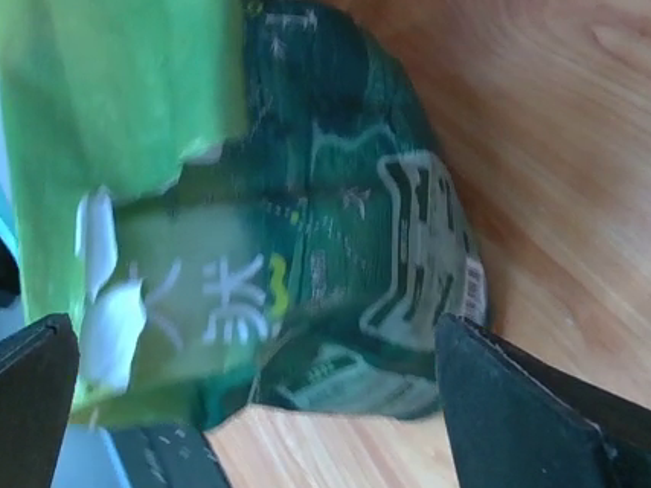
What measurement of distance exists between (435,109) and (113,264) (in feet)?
0.656

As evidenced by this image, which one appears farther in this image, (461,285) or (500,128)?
(500,128)

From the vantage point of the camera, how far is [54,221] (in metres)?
0.204

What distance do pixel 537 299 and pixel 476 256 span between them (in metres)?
0.032

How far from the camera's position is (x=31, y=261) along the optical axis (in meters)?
0.202

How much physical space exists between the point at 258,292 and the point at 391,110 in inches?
4.02

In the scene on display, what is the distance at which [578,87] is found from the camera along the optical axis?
29.0 cm

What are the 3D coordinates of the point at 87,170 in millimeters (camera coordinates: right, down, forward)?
(-80, -25, 213)

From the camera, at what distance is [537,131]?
0.302 metres

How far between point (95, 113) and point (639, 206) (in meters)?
0.211

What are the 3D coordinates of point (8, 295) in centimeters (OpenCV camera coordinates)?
(-27.4, 4.4, 53.8)

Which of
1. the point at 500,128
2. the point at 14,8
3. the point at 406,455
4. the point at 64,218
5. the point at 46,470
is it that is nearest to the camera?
the point at 46,470

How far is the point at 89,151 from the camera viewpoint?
216mm

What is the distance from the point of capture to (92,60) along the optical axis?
22.3 centimetres

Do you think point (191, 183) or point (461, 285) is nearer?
point (191, 183)

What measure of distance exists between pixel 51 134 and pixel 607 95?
0.220 metres

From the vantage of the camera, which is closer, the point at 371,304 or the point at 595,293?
the point at 371,304

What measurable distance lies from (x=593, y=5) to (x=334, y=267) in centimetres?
16.2

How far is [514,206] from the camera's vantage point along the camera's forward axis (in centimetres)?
30.9

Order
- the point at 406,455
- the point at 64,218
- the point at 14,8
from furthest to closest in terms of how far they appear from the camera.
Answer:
the point at 406,455
the point at 14,8
the point at 64,218

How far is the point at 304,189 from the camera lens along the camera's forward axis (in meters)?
0.242

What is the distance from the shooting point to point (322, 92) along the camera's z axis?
0.865ft

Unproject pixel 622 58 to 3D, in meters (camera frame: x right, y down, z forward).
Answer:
(0.119, -0.075, 0.277)
